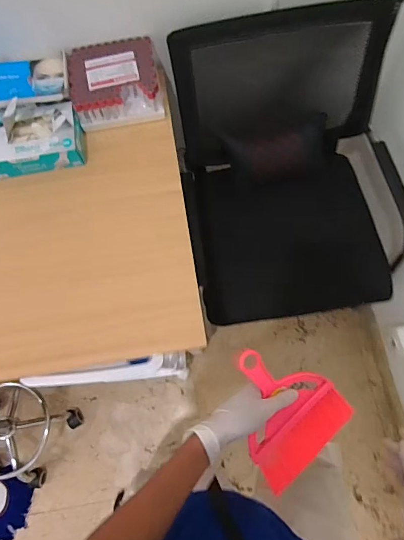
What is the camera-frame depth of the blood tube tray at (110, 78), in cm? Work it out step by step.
Edges: (69, 93), (165, 77)
Physical size across the view: about 19.7 cm
Size in the image = sqrt((165 - 69)^2 + (93 - 77)^2) = 97 px
Focal length: about 380 px
Depth = focal length * physical size / size in the image = 380 * 19.7 / 97 = 77.2 cm
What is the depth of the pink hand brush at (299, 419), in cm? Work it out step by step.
Edges: (239, 356), (328, 443)
Physical size across the view: about 17.4 cm
Size in the image = sqrt((328 - 239)^2 + (443 - 356)^2) = 124 px
Depth = focal length * physical size / size in the image = 380 * 17.4 / 124 = 53.3 cm
